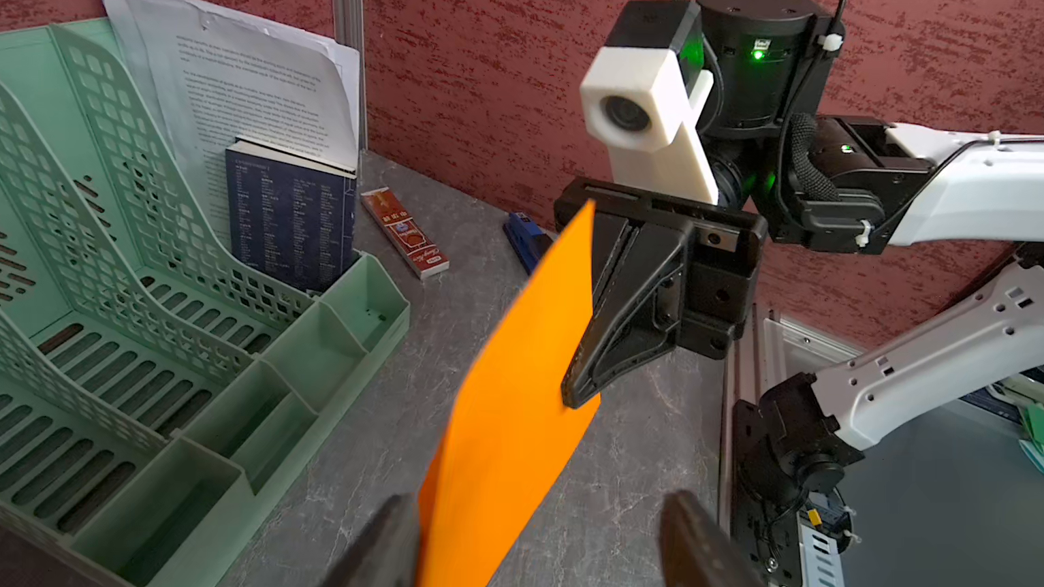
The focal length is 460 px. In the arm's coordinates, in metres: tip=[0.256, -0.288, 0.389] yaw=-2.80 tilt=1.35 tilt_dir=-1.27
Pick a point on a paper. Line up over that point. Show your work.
Paper: pixel (514, 416)
Going straight down, the gripper lands: below the picture
Offset right in the picture ~ -0.002 m
Offset up in the picture ~ 0.040 m
Picture right, in the arm's axes = (cos(yaw), sin(yaw)) = (cos(-2.80), sin(-2.80)) = (-0.942, -0.335)
Picture up, in the arm's axes = (-sin(yaw), cos(yaw)) = (0.335, -0.942)
Move = offset right * picture right + offset up * picture up = -0.002 * (-0.942, -0.335) + 0.040 * (0.335, -0.942) = (0.015, -0.037) m
New position = tip + move = (0.256, -0.288) + (0.015, -0.037) = (0.271, -0.325) m
Length of the move = sqrt(0.015**2 + (-0.037)**2) = 0.040 m
Lined up already (within 0.02 m)? 0.040 >= 0.02, so no
